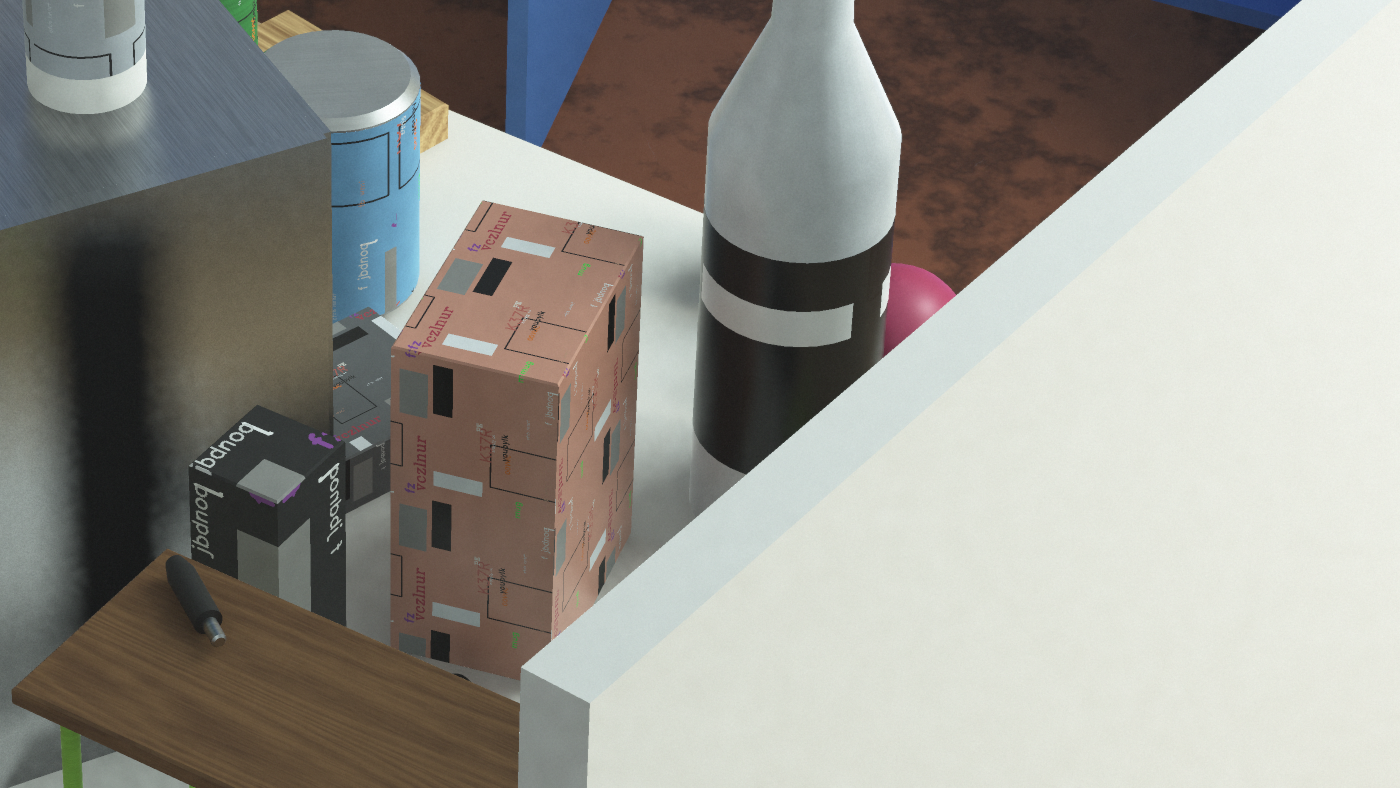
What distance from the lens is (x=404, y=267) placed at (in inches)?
80.13

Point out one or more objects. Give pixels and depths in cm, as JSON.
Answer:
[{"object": "plug", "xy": [195, 599], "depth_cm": 157.3}]

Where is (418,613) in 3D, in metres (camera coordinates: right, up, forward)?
(-0.111, -0.087, 1.858)

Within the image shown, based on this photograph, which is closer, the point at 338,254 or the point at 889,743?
the point at 889,743

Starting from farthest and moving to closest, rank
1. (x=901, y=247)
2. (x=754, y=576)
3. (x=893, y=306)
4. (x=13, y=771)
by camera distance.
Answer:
1. (x=901, y=247)
2. (x=893, y=306)
3. (x=13, y=771)
4. (x=754, y=576)

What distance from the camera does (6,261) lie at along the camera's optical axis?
1.66 m

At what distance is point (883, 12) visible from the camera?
11.179ft

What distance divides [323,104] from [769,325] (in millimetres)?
241

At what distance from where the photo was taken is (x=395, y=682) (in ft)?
5.12

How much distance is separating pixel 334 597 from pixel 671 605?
62.1 cm

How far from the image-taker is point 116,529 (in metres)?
1.75

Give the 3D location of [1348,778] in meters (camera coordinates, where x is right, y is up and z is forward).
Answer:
(0.218, -0.129, 1.584)

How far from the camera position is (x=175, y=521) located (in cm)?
176.8

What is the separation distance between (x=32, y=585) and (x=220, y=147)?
0.610 ft

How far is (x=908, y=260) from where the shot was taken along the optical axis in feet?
10.40

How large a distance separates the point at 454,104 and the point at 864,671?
2.12m

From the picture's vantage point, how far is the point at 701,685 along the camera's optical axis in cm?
112.8

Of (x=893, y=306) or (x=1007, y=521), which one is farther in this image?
(x=893, y=306)
